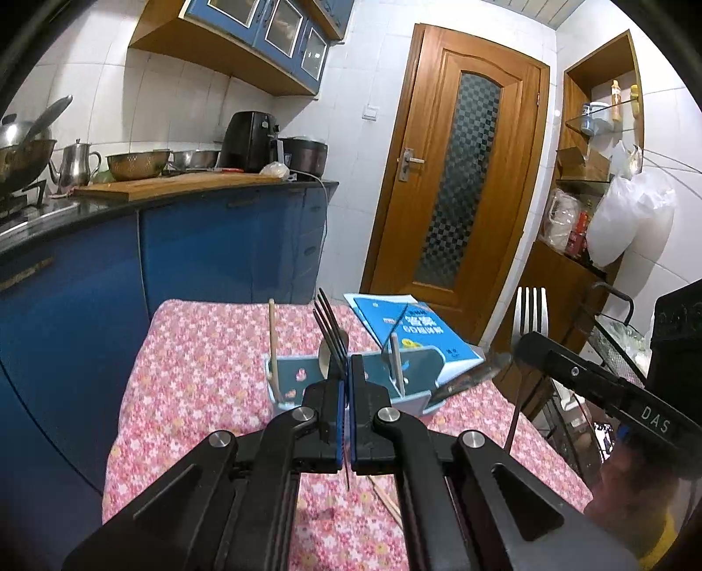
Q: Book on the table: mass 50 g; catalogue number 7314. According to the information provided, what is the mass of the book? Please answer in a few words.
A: 50 g
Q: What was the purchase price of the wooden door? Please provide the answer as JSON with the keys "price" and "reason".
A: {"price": null, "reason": "The price of the door cannot be determined from the photo."}
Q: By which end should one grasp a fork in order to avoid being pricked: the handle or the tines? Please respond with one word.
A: Handle
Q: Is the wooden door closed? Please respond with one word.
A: Yes
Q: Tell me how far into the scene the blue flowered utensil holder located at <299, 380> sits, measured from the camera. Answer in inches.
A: 9.9
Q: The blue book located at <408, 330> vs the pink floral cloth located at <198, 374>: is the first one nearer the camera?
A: No
